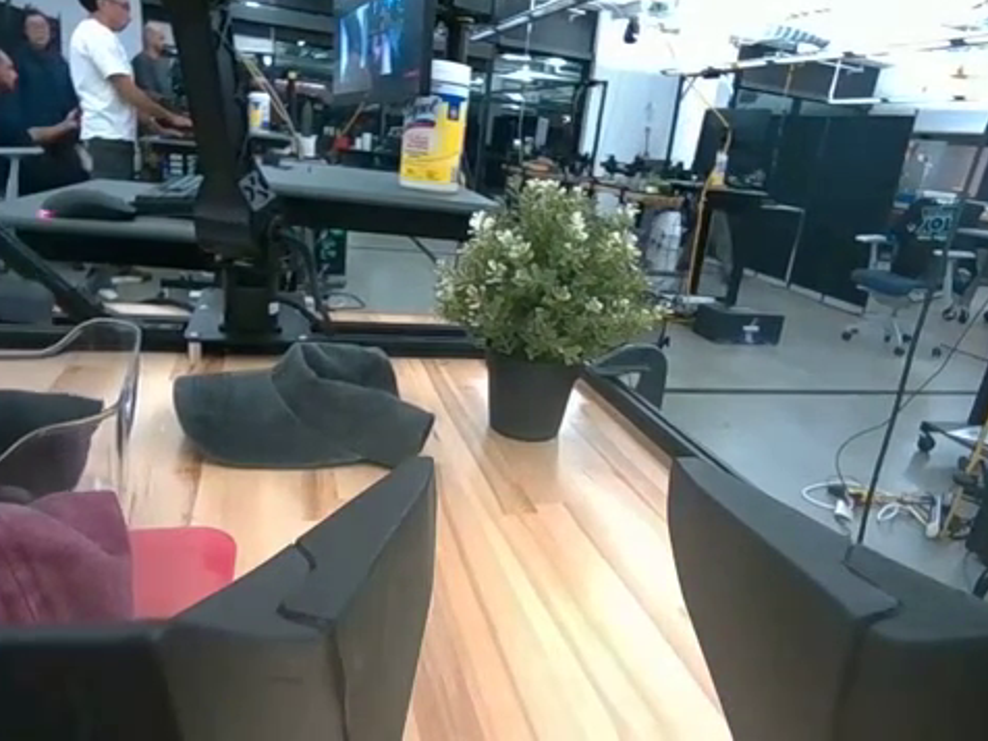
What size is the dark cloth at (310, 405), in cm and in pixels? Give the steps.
True size ~ 17.8 cm
Opposite edges: (175, 405), (412, 405)
Size in the image = 412 - 175 = 237 px
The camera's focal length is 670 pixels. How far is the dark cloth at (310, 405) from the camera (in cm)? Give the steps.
Depth = focal length * true size / size in the image = 670 * 17.8 / 237 = 50.3 cm
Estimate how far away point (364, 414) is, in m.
0.52
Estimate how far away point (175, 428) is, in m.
0.54
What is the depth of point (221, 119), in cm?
60.4
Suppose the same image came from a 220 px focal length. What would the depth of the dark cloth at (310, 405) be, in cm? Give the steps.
Depth = focal length * true size / size in the image = 220 * 17.8 / 237 = 16.5 cm
